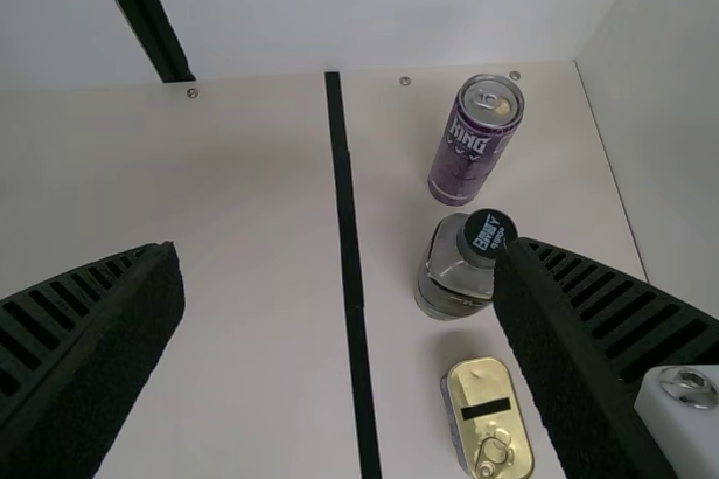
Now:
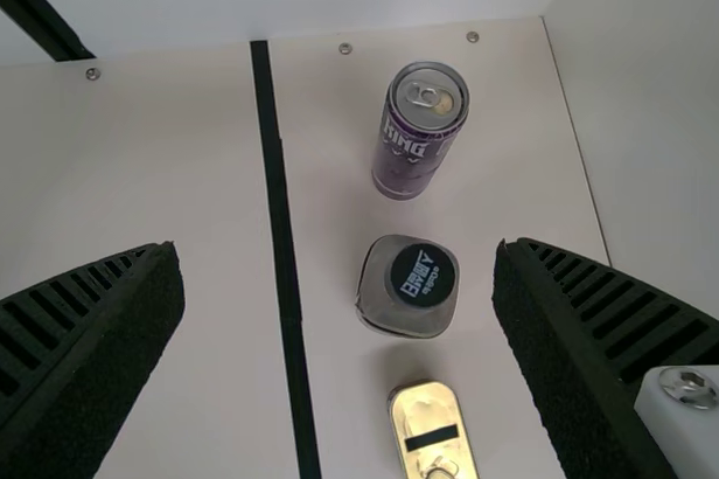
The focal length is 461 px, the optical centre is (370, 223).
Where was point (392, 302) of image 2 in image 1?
[463, 259]
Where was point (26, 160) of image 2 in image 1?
[132, 160]
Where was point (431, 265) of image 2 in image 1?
[497, 226]
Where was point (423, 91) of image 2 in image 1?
[486, 96]
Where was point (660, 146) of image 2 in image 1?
[687, 157]
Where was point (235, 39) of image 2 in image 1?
[312, 69]
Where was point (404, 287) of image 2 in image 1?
[475, 242]
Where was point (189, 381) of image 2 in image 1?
[261, 355]
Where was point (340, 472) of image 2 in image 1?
[396, 448]
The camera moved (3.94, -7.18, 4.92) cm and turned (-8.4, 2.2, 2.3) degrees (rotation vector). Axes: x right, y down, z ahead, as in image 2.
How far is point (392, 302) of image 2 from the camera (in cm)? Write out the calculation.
Same point in image 1: (463, 259)
Lens distortion: small
Without the rotation = (463, 259) rotated by (8.4, -2.2, -2.3) degrees = (445, 188)
Shift in y = 188 − 302 = -114 px
Pixels from centre = 188 − 223 = -35 px
Depth = (focal length × move down − pixels from centre × move ahead) ÷ shift = (461 × (-7.18) − (-35) × 4.92) ÷ (-114) = (-3309.98 − (-172.2)) ÷ (-114) = -3137.78 ÷ (-114) = 27.5 cm
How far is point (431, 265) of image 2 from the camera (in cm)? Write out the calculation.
Same point in image 1: (497, 226)
Lens distortion: small
Without the rotation = (497, 226) rotated by (8.4, -2.2, -2.3) degrees = (478, 154)
Shift in y = 154 − 265 = -111 px
Pixels from centre = 154 − 223 = -69 px
Depth = (focal length × move down − pixels from centre × move ahead) ÷ shift = (461 × (-7.18) − (-69) × 4.92) ÷ (-111) = (-3309.98 − (-339.48)) ÷ (-111) = -2970.5 ÷ (-111) = 26.8 cm
